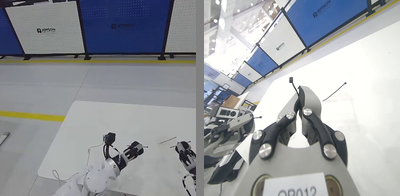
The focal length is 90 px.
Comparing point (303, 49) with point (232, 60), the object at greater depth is point (232, 60).
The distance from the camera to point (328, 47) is 1.69m.
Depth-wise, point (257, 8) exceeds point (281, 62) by 0.59m.
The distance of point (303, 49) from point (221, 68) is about 4.78m.
